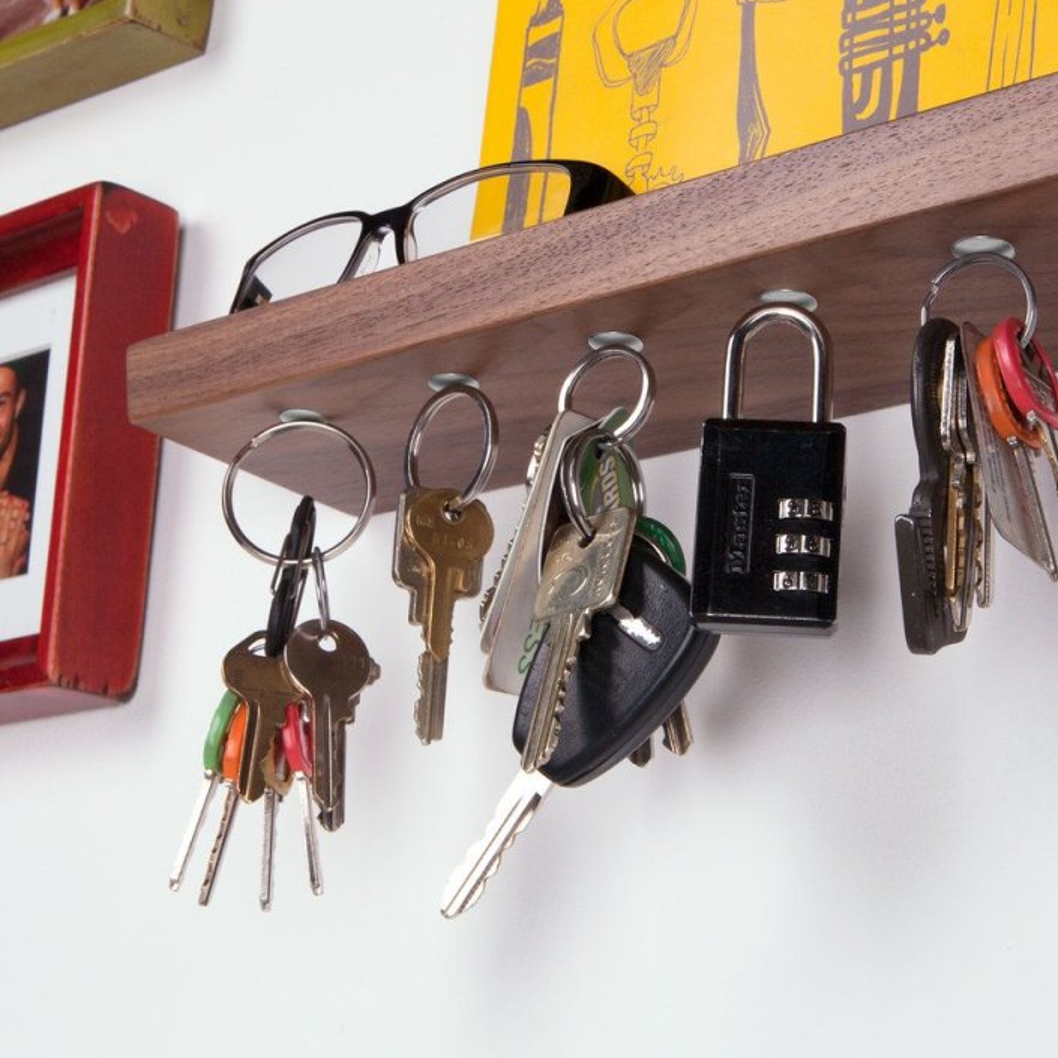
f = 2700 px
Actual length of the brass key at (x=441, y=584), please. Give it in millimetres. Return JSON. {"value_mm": 59}
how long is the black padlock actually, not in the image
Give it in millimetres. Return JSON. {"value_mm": 66}
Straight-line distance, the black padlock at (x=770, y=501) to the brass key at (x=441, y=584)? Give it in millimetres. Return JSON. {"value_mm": 106}
